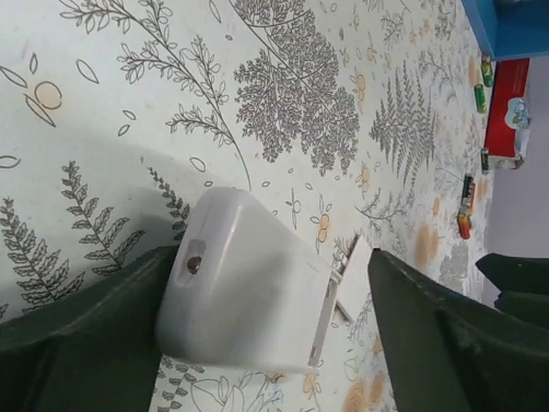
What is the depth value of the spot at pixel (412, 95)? It's roughly 35.7 cm from the lens.
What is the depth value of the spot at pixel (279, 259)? It's roughly 15.6 cm from the lens.
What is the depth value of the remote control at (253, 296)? It's roughly 14.1 cm from the lens.
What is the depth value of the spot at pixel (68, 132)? It's roughly 12.0 cm from the lens.
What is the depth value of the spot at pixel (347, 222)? It's roughly 26.9 cm from the lens.
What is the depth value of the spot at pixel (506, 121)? It's roughly 63.2 cm from the lens.
